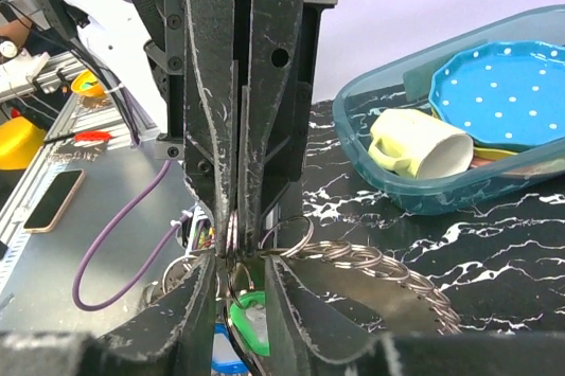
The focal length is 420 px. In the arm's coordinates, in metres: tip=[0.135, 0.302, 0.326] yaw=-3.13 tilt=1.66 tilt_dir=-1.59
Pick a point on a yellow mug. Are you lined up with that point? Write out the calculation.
Yellow mug: pixel (416, 145)
Going straight down, the gripper lands: below the picture
Offset right in the picture ≈ 0.140 m
Offset up in the picture ≈ 0.296 m
Picture right, in the arm's axes = (cos(yaw), sin(yaw)) = (cos(-3.13), sin(-3.13)) = (-1.000, -0.012)
Picture up, in the arm's axes = (-sin(yaw), cos(yaw)) = (0.012, -1.000)
Move = offset right × picture right + offset up × picture up = 0.140 × (-1.000, -0.012) + 0.296 × (0.012, -1.000) = (-0.136, -0.298) m
New position = tip + move = (0.135, 0.302) + (-0.136, -0.298) = (-0.001, 0.004) m
Distance to move = √((-0.136)² + (-0.298)²) = 0.328 m
Lined up (within 0.02 m)? 0.328 ≥ 0.02, so no
